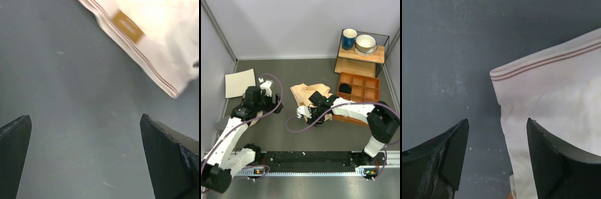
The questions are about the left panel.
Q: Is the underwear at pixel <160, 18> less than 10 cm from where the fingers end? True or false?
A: False.
